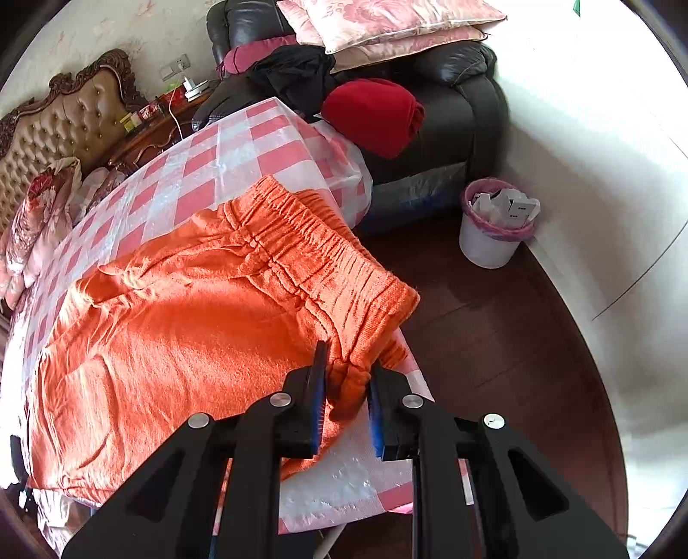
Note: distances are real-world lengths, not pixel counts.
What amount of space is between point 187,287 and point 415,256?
794 mm

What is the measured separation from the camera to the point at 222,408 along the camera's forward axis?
125mm

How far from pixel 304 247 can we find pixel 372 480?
5.34 inches

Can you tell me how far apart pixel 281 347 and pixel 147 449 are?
5.07 inches

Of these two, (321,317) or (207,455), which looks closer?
(207,455)

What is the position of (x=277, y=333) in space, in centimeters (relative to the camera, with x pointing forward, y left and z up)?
(14.3, 3.8, -2.7)

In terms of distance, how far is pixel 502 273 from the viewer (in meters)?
0.794

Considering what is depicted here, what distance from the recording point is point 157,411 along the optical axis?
0.418ft

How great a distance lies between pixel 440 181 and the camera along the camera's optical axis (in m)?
0.732

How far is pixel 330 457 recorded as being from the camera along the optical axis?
4.62 inches

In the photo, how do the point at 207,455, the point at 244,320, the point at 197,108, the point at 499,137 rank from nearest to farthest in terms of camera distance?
the point at 207,455 < the point at 244,320 < the point at 499,137 < the point at 197,108

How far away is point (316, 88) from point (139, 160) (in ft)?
2.953

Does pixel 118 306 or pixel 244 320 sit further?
pixel 118 306

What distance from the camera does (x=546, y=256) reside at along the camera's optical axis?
2.295 ft

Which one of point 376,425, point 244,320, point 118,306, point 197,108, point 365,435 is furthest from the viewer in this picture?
point 197,108

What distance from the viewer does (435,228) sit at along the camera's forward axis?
916mm

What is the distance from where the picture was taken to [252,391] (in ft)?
0.419

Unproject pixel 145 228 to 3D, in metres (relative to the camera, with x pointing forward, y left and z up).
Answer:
(0.258, 0.253, 0.071)

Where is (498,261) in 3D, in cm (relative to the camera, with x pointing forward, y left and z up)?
(76.3, -49.7, 7.7)

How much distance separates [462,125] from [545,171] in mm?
288

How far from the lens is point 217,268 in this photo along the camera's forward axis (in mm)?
170

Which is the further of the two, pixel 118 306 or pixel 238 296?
pixel 118 306

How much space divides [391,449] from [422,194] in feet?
2.611
